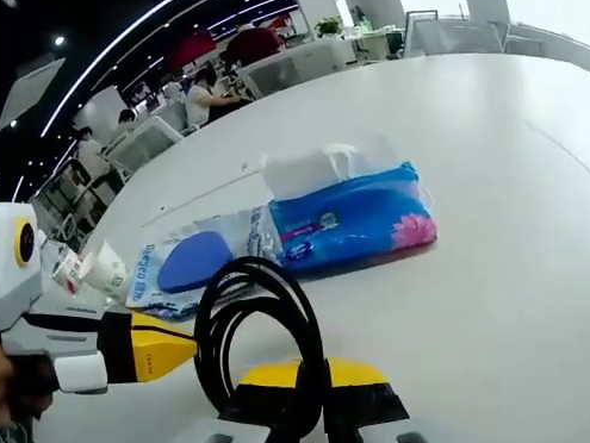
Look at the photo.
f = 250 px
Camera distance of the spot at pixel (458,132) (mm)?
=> The camera is 302 mm from the spot at pixel (458,132).
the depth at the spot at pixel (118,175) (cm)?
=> Approximately 277.3 cm.
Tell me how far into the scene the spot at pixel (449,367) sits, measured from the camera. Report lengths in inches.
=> I'd estimate 4.9 in.
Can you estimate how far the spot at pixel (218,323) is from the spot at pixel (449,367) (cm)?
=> Approximately 16.3 cm.
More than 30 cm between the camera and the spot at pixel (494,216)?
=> Nope.
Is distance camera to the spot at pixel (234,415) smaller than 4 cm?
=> Nope.
